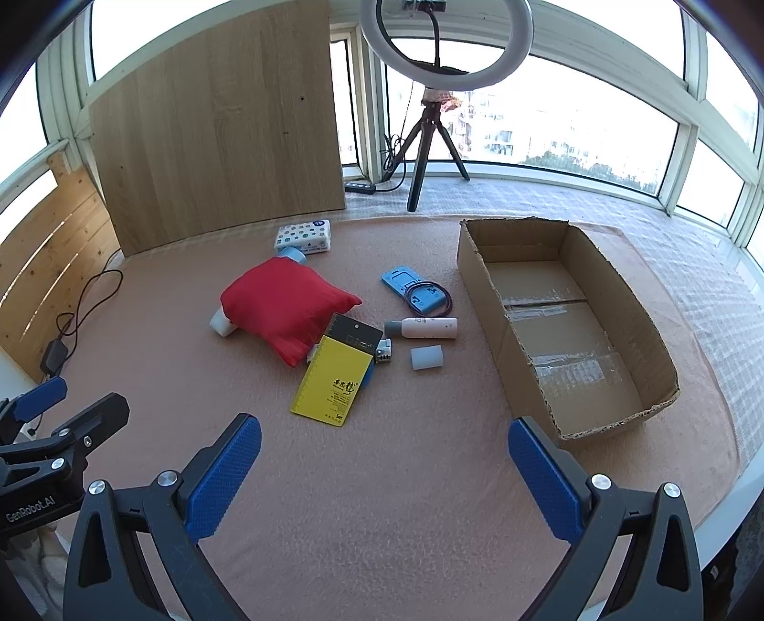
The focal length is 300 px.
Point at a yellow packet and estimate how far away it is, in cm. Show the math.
Pixel: (334, 382)
Endpoints: (317, 420), (359, 321)
Size in pixels = √((359 - 317)² + (420 - 321)²) = 108 px
Actual size ≈ 9.4 cm
Depth = focal length · actual size / size in pixels = 300 · 9.4 / 108 = 26.1 cm
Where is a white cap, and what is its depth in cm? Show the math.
Pixel: (426, 357)
Endpoints: (410, 360), (443, 355)
Size in pixels = √((443 - 410)² + (360 - 355)²) = 33 px
Actual size ≈ 3.0 cm
Depth = focal length · actual size / size in pixels = 300 · 3.0 / 33 = 27.3 cm
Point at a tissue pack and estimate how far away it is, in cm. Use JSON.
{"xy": [303, 237], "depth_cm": 36.8}
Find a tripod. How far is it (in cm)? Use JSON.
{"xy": [430, 120], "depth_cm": 39.2}
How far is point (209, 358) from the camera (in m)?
0.287
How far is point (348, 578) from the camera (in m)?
0.156
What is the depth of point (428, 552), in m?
0.167
